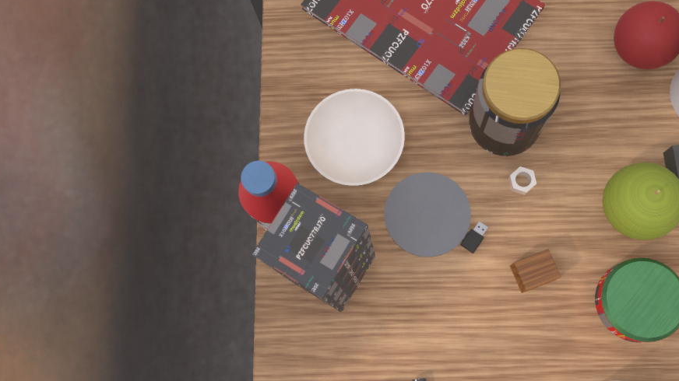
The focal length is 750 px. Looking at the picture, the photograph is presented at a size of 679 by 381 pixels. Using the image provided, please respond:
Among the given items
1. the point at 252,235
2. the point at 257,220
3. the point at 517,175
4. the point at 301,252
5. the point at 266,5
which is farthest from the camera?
the point at 252,235

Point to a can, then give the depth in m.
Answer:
(641, 300), 0.758 m

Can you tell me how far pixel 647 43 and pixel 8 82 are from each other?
61.8 centimetres

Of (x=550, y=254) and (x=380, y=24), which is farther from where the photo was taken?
(x=380, y=24)

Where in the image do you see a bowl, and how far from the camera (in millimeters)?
[353,137], 852 millimeters

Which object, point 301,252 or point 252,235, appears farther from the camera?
point 252,235

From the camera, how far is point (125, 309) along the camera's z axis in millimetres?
728

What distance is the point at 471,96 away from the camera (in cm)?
84.3

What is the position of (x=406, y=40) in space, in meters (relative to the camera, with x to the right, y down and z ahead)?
(0.077, -0.172, 0.863)

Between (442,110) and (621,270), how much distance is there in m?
0.258

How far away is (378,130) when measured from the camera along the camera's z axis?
2.791 ft

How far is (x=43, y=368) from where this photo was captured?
0.559 meters

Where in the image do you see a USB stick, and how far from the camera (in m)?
(474, 237), 0.812 m

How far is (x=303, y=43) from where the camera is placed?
0.886 metres

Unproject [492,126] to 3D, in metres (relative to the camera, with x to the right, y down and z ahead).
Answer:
(0.153, -0.064, 0.754)

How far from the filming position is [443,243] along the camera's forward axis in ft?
2.681

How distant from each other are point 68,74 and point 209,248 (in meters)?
0.477

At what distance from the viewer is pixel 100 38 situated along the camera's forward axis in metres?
0.675

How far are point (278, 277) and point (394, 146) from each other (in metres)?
0.192

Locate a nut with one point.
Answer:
(528,175)

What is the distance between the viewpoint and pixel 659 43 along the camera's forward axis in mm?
787
